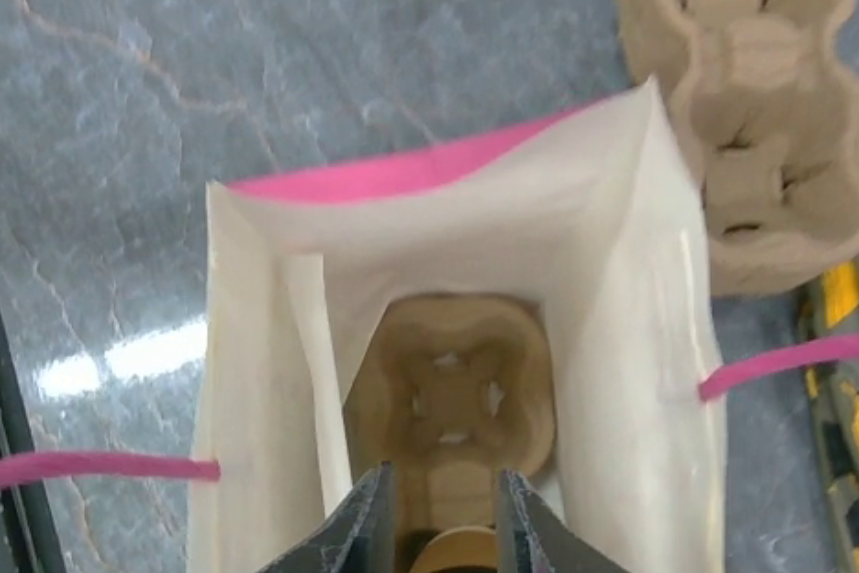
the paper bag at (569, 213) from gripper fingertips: 0.097m
